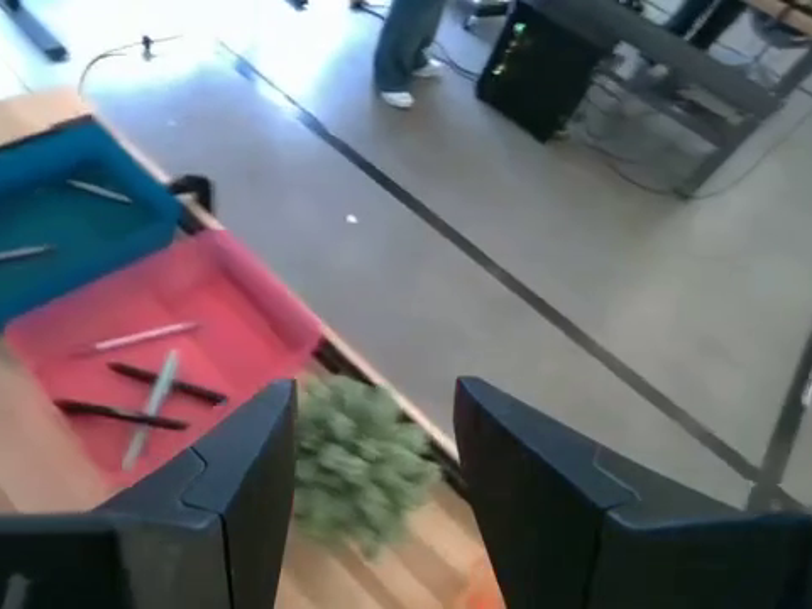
Depth-wise, along the approach, the plant lies in front of the fingers by 25.7 centimetres.
